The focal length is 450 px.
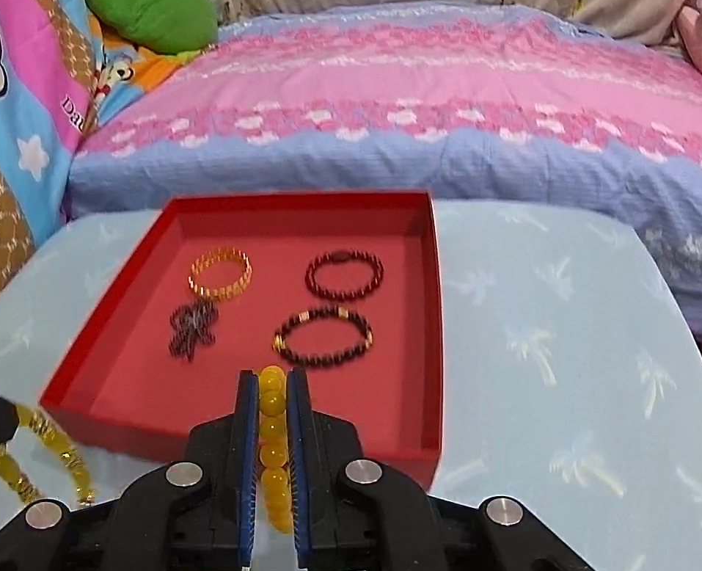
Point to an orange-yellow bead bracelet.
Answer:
[273,441]

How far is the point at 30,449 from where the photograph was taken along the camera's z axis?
253mm

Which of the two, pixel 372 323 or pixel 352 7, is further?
pixel 352 7

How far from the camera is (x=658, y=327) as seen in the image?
0.306 metres

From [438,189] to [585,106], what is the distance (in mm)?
306

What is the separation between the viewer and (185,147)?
514mm

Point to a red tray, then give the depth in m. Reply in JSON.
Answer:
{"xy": [95, 390], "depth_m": 0.288}

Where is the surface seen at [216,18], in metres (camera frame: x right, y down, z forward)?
(-0.306, -0.659, 0.946)

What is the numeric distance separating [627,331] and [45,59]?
0.754 m

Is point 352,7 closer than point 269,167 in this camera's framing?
No

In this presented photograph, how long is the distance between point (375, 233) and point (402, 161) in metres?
0.112

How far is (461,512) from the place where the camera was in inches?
2.99

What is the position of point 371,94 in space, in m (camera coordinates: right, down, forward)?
(0.036, -0.266, 0.601)

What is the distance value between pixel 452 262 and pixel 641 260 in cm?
19.2

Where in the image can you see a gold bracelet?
(220, 276)

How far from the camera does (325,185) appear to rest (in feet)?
1.617

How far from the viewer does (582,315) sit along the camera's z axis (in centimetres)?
32.3

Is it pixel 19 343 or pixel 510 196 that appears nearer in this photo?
pixel 19 343

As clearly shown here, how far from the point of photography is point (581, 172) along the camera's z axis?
1.456 ft

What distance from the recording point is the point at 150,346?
32.7 cm
